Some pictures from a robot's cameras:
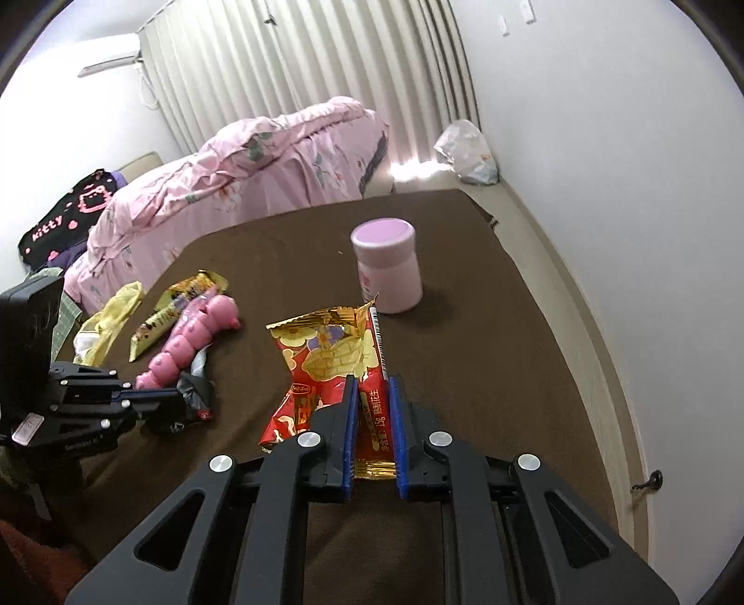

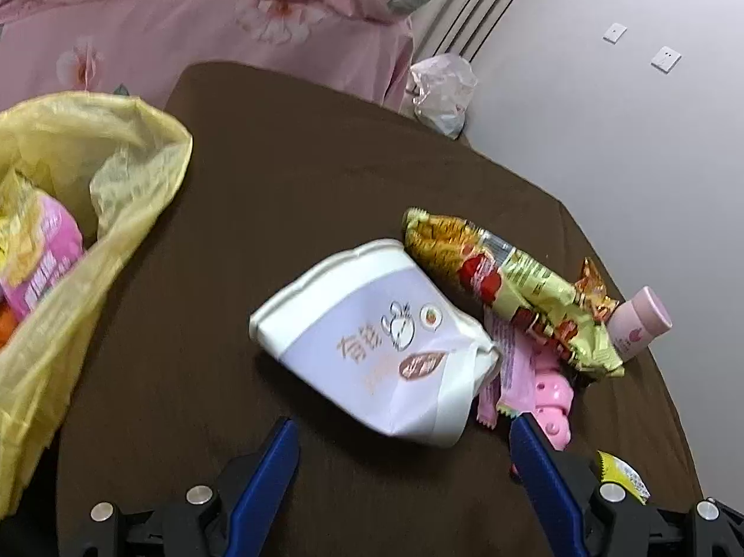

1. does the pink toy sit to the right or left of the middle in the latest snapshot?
right
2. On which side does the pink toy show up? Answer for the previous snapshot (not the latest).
left
